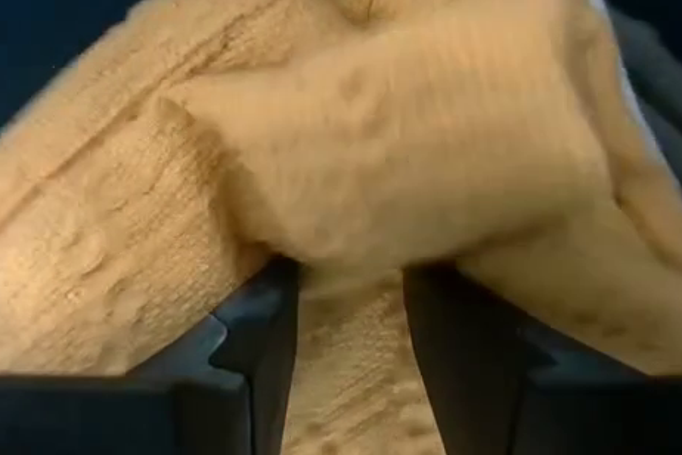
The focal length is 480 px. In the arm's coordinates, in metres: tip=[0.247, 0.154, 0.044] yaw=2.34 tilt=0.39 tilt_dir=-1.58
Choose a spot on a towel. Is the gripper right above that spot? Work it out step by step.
Towel: at (403, 148)
Where the gripper would land: (359, 274)
Offset right in the image ≈ 0.012 m
Offset up in the image ≈ 0.029 m
Image right, in the arm's axes = (cos(yaw), sin(yaw)) = (cos(2.34), sin(2.34)) = (-0.696, 0.718)
Image up, in the arm's axes = (-sin(yaw), cos(yaw)) = (-0.718, -0.696)
Move = offset right × image right + offset up × image up = 0.012 × (-0.696, 0.718) + 0.029 × (-0.718, -0.696) = (-0.029, -0.012) m
New position = tip + move = (0.247, 0.154) + (-0.029, -0.012) = (0.218, 0.142) m
Distance to move = √((-0.029)² + (-0.012)²) = 0.031 m
Lined up (within 0.02 m)? 0.031 ≥ 0.02, so no
